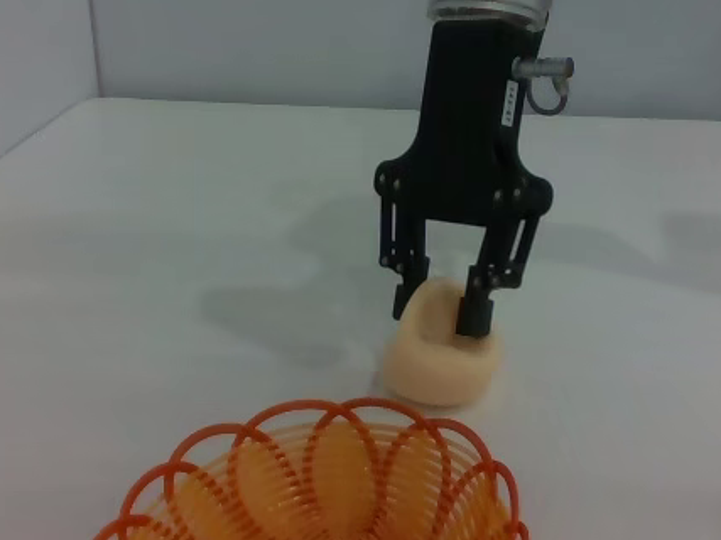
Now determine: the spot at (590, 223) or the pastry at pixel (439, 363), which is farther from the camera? Of the spot at (590, 223) and the pastry at pixel (439, 363), the one farther from the camera is the spot at (590, 223).
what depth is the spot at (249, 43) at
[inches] The spot at (249, 43) is at a depth of 36.0 inches.
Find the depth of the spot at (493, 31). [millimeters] In this image, the depth of the spot at (493, 31) is roughly 436 millimeters.
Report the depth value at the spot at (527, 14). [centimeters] Seen from the camera, the spot at (527, 14) lies at a depth of 43.1 centimeters.
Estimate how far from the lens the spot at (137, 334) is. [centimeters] Along the camera's viewing axis, the spot at (137, 334) is 55.0 centimeters out.
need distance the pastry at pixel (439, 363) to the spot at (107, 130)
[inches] The real-world distance between the pastry at pixel (439, 363) and the spot at (107, 130) is approximately 19.0 inches.
